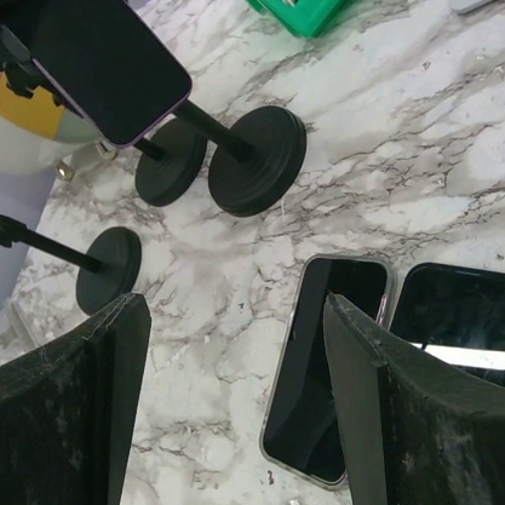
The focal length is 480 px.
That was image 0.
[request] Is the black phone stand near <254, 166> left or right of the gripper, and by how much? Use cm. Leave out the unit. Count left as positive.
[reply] -1.0
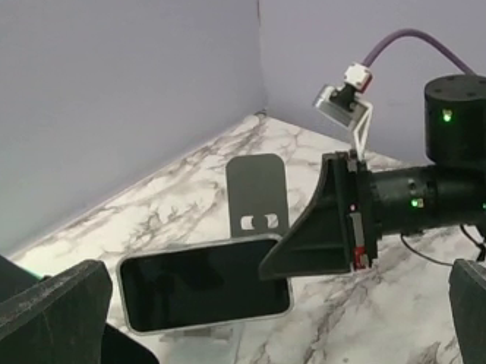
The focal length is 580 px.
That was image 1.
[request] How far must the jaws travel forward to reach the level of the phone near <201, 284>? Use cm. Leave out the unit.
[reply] 18.9
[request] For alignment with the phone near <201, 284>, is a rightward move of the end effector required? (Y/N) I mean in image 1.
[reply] N
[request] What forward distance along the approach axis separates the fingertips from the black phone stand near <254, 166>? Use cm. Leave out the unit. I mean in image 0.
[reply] 25.5
